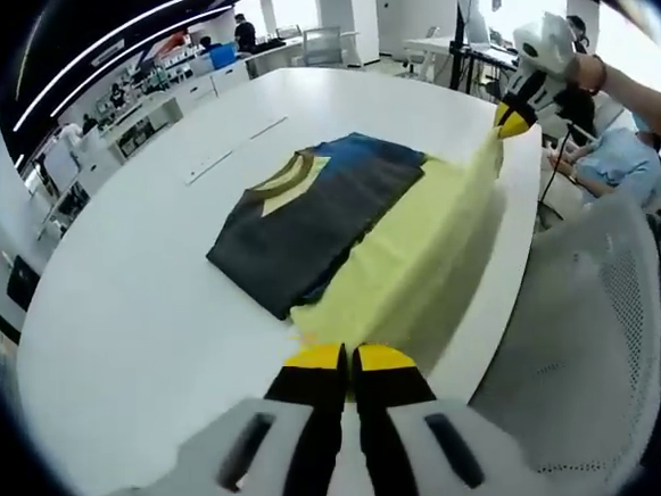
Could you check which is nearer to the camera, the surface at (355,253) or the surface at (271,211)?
The surface at (355,253).
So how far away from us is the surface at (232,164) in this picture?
Roughly 43.5 cm.
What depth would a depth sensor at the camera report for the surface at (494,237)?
Roughly 25.4 cm.
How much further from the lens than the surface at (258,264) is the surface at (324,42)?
Roughly 173.4 cm.
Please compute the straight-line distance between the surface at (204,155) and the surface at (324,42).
Roughly 261.3 cm.
